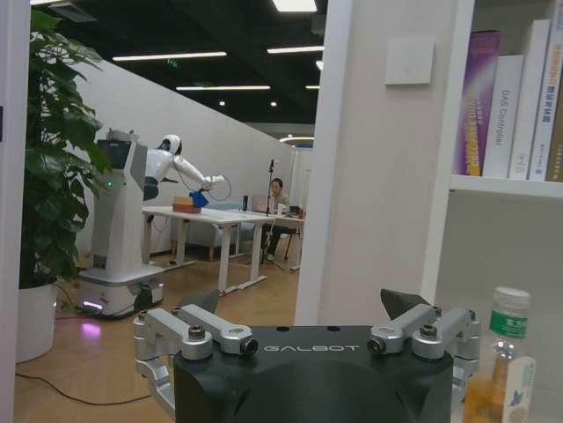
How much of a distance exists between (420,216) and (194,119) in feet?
15.57

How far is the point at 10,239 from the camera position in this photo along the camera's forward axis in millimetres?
1252

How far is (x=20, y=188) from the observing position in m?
1.26

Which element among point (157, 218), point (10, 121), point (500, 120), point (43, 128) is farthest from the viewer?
point (157, 218)

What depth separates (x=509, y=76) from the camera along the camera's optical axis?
45.6 centimetres

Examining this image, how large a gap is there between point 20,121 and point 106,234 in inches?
51.56

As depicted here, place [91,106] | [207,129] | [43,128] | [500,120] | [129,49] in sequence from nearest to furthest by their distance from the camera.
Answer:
1. [500,120]
2. [43,128]
3. [91,106]
4. [207,129]
5. [129,49]

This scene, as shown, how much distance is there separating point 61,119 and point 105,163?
1.481ft

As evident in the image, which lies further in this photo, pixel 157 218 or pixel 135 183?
pixel 157 218

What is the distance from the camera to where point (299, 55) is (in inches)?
262.88

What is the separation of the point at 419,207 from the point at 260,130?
6149 millimetres

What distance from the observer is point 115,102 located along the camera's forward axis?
148.98 inches

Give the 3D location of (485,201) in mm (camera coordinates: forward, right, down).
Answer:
(623, 367, -26)

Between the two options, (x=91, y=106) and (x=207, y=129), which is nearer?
(x=91, y=106)

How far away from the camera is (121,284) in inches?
94.56

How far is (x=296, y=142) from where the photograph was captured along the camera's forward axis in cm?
654.2

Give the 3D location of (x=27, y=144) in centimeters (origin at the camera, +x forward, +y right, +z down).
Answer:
(163.1, -121.4, -33.9)

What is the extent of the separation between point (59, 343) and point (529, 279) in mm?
2371

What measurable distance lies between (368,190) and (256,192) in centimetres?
591.6

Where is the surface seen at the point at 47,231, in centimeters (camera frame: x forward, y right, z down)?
(175.3, -120.1, 8.1)

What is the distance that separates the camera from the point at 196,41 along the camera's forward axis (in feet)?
21.35

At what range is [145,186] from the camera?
2673 mm

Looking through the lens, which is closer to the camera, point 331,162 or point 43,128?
point 331,162
